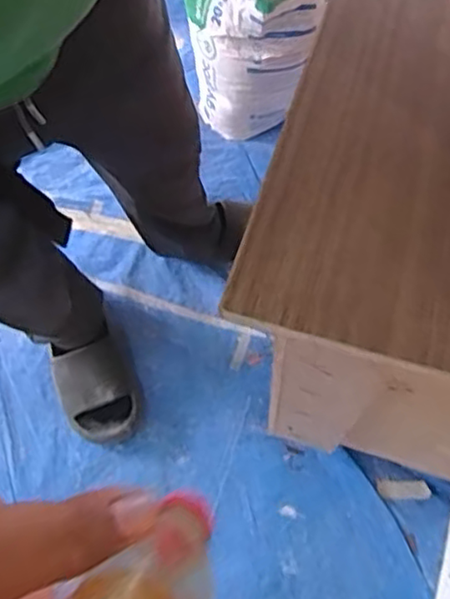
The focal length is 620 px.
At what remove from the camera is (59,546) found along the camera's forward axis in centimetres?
23.2

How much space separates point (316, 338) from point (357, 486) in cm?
78.9

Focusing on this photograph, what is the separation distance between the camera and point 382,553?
107.1 cm

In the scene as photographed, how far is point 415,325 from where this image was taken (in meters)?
0.379

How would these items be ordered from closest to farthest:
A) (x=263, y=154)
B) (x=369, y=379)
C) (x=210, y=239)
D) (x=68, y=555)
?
(x=68, y=555) → (x=369, y=379) → (x=210, y=239) → (x=263, y=154)

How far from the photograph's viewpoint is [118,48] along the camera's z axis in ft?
1.976

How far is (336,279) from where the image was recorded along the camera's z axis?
397 mm

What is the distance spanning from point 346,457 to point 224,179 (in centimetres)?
57.7

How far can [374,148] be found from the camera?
16.83 inches

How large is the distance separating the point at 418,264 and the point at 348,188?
0.072 meters

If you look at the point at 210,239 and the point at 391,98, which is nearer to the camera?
the point at 391,98

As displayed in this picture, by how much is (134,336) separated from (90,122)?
576 millimetres

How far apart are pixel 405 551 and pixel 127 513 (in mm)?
934

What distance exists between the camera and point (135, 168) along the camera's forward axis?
78.7 centimetres

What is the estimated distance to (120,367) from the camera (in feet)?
3.812

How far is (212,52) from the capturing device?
1.126m

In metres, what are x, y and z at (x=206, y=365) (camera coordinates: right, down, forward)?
(-0.026, 0.108, 1.181)

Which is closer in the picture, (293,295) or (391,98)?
(293,295)

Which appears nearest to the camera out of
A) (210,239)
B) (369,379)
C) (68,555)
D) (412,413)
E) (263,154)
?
(68,555)

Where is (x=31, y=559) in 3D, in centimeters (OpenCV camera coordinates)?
(-5.7, 7.6, 22.7)

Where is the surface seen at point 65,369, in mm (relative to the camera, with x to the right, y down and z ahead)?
(-255, 103, 1138)

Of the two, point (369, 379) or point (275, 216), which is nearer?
point (275, 216)

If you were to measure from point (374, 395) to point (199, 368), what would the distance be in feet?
1.902
